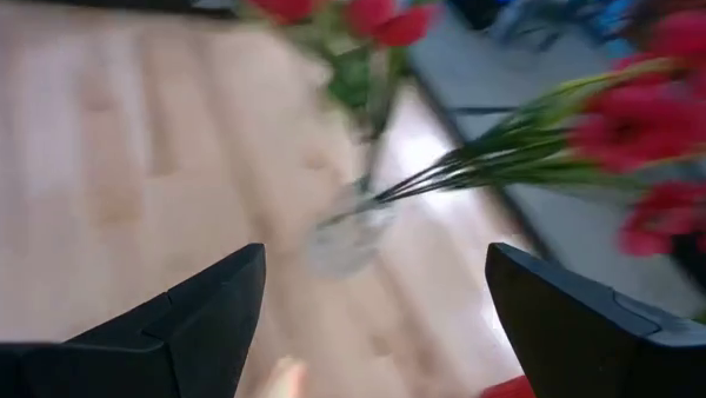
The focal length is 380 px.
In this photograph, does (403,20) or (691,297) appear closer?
(403,20)

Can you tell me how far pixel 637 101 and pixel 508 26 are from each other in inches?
141.39

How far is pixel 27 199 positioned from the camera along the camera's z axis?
0.323 meters

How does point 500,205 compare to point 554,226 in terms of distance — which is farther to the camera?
point 554,226

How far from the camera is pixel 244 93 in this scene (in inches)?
19.67

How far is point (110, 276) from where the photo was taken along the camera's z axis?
311mm

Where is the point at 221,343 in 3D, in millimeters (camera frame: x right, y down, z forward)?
(-26, 29, 76)

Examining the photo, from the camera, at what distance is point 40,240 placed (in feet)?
1.009

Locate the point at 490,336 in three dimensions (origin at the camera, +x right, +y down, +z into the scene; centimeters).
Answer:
(14.8, 14.8, 41.4)

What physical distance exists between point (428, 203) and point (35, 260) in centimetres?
40.8

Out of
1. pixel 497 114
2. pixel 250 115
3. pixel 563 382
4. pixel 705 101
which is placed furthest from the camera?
pixel 497 114

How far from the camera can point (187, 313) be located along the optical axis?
0.216ft

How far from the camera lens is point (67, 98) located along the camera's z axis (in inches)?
15.60

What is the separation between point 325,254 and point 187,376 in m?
0.313

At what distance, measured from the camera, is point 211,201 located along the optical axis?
0.387 metres

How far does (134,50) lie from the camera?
1.550 feet
